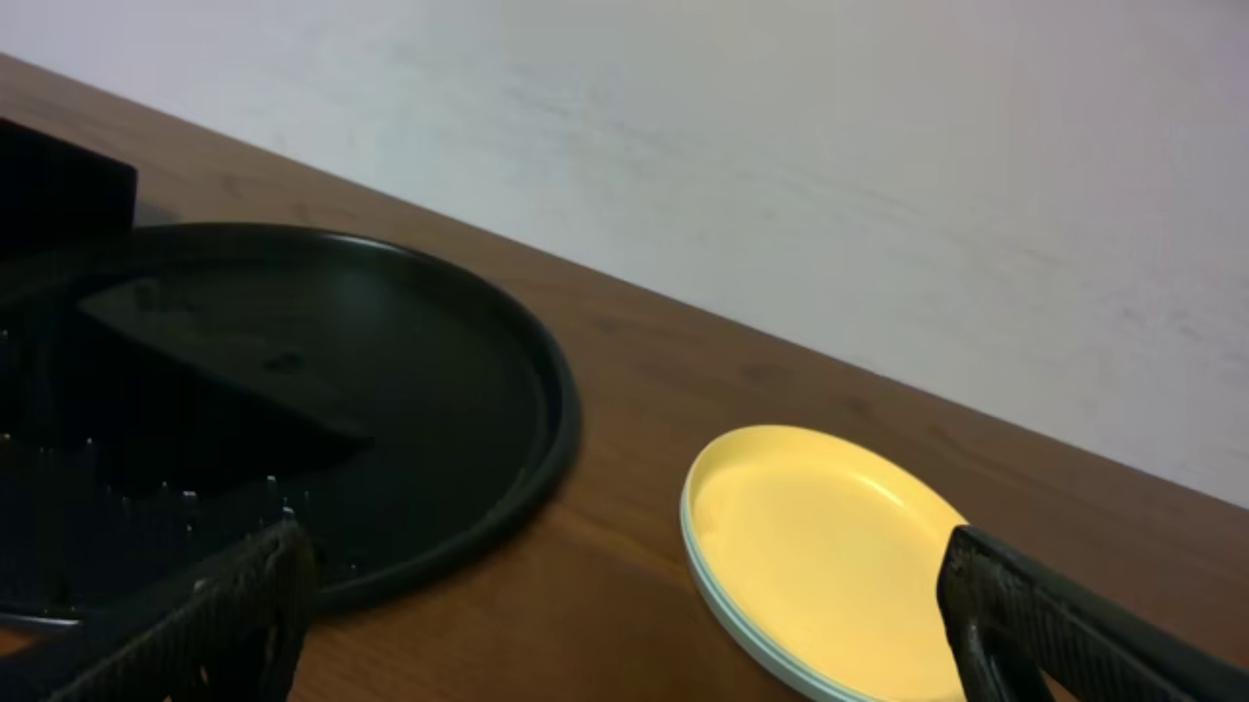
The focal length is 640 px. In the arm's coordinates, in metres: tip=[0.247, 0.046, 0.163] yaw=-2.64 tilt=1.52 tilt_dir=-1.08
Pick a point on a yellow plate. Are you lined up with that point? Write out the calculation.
Yellow plate: pixel (830, 556)
Going straight down, the gripper lands: below the picture
Offset right in the picture ≈ 0.160 m
Offset up in the picture ≈ 0.198 m
Picture right, in the arm's axes = (cos(yaw), sin(yaw)) = (cos(-2.64), sin(-2.64)) = (-0.877, -0.481)
Picture up, in the arm's axes = (-sin(yaw), cos(yaw)) = (0.481, -0.877)
Move = offset right · picture right + offset up · picture up = 0.160 · (-0.877, -0.481) + 0.198 · (0.481, -0.877) = (-0.045, -0.251) m
Goal = tip + move = (0.247, 0.046) + (-0.045, -0.251) = (0.202, -0.205) m
Length of the move = √((-0.045)² + (-0.251)²) = 0.255 m
Lined up (within 0.02 m)? 0.255 ≥ 0.02, so no
